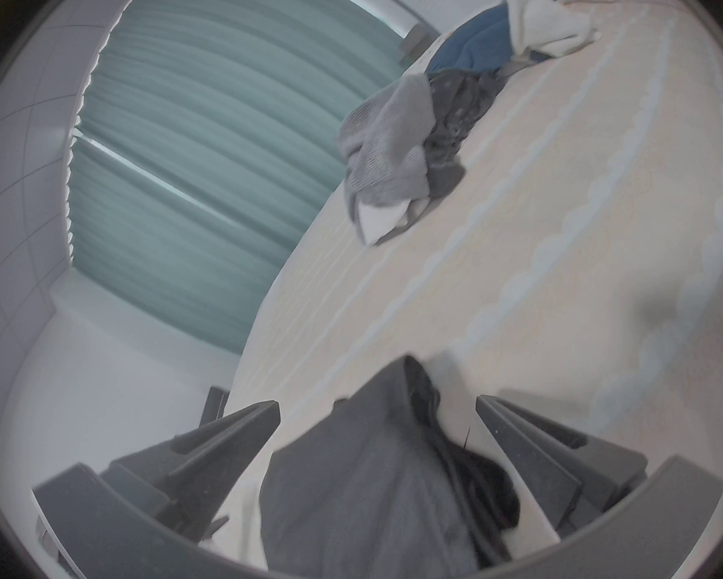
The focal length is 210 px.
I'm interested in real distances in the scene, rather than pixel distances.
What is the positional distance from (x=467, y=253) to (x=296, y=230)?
1.558 meters

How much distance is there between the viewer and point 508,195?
138mm

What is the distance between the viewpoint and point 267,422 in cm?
7.8

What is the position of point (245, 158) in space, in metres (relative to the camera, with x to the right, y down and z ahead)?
(-0.768, -0.857, 1.189)

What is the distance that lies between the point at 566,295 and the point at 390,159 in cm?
18.4

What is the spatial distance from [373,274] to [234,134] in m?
1.518

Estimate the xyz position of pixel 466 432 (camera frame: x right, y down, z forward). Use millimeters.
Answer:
(55, 75, 93)

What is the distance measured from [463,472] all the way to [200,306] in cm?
245.2

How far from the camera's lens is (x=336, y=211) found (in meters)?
0.708

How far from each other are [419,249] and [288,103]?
145.3 centimetres

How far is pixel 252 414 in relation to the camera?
7.2 centimetres

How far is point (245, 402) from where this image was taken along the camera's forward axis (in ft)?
1.846

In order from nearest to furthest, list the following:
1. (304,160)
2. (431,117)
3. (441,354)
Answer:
(441,354), (431,117), (304,160)

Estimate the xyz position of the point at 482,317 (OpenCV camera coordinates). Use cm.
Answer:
(7.3, 1.7, 11.9)

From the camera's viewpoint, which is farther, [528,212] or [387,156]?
[387,156]

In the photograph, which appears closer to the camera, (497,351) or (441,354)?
(497,351)

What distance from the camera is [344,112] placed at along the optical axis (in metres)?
1.100

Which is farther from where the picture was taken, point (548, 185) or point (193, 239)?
point (193, 239)

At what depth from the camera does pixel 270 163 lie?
1.238m

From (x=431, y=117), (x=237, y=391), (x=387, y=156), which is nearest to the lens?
(x=387, y=156)

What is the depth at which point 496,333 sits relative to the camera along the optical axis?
10.6cm

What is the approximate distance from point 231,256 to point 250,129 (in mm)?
968

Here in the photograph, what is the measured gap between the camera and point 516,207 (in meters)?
0.128
